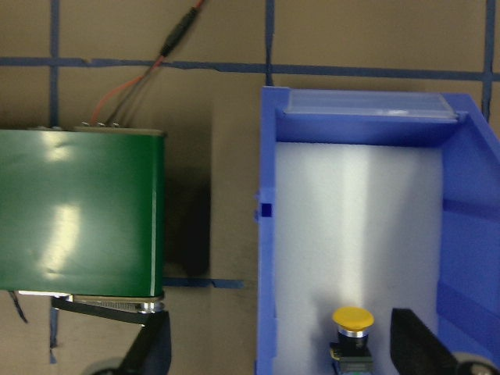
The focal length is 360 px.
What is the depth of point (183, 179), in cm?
40.4
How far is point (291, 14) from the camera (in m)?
0.394
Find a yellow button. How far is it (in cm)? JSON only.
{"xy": [351, 318], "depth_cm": 35.6}
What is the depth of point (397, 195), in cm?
37.0
